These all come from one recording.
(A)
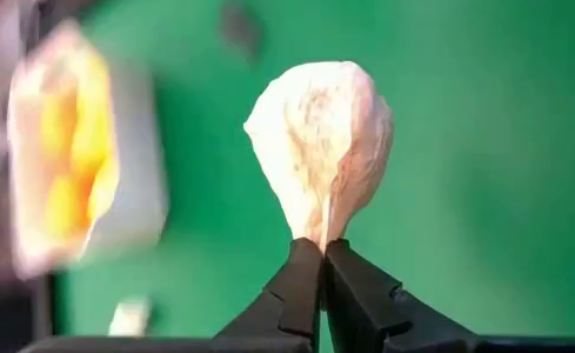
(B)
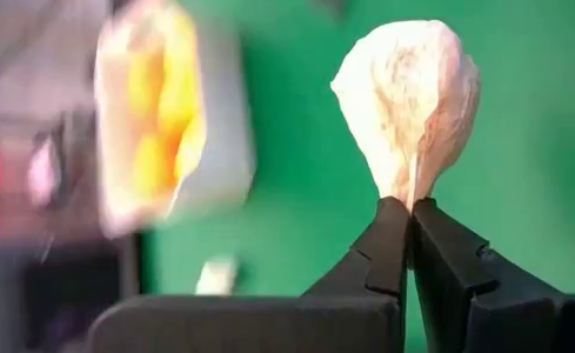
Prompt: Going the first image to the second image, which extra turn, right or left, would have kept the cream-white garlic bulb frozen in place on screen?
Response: Right.

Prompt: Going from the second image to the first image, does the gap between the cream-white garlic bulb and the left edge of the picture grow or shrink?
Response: Shrink.

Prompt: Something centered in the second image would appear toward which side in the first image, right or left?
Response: Left.

